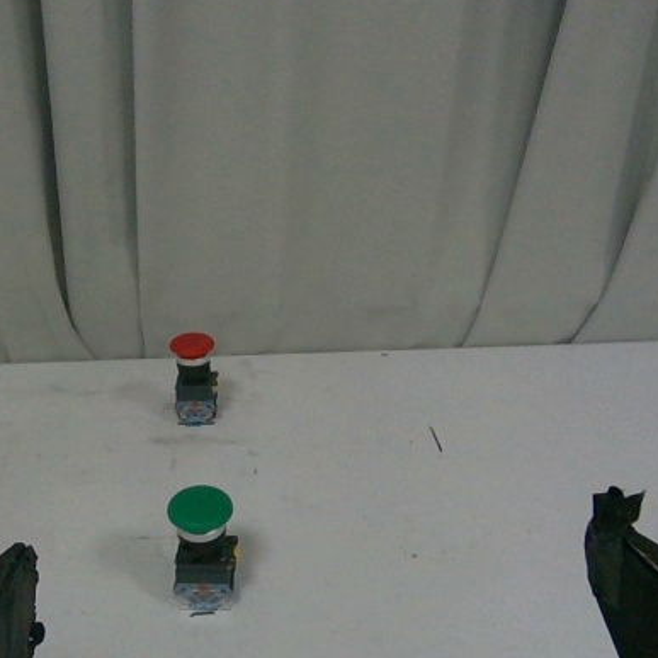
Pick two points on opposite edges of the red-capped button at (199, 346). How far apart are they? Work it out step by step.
Physical size: about 3.8 cm
Endpoints: (170, 346), (215, 346)
Apparent size = 215 - 170 = 45 px
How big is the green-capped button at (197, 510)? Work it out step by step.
Physical size: about 3.7 cm
Endpoints: (171, 519), (231, 499)
Apparent size = sqrt((231 - 171)^2 + (519 - 499)^2) = 63 px
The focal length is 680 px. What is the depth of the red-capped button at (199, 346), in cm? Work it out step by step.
Distance from the camera = focal length * physical size / apparent size = 680 * 3.8 / 45 = 57.4 cm
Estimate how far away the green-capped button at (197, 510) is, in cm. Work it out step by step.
Distance from the camera = focal length * physical size / apparent size = 680 * 3.7 / 63 = 39.9 cm
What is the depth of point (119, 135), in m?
0.57
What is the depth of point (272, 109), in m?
0.56
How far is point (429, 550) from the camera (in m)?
0.46
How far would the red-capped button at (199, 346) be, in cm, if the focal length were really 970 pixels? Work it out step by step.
Distance from the camera = focal length * physical size / apparent size = 970 * 3.8 / 45 = 81.9 cm
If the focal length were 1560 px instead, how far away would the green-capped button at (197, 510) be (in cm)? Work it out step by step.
Distance from the camera = focal length * physical size / apparent size = 1560 * 3.7 / 63 = 91.6 cm
